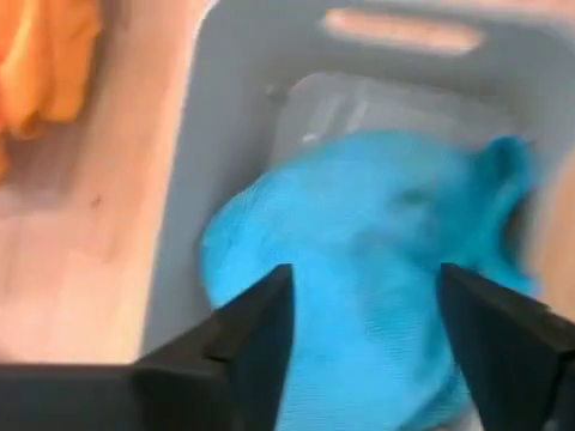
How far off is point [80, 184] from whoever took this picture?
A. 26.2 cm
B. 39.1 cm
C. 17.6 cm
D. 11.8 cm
A

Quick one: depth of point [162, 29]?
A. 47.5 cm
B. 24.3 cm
B

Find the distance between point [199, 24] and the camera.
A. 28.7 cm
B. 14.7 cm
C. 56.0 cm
B

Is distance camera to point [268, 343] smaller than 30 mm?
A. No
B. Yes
A

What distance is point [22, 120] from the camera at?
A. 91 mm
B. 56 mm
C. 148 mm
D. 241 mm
D

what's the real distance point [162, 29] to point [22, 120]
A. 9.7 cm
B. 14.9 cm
A

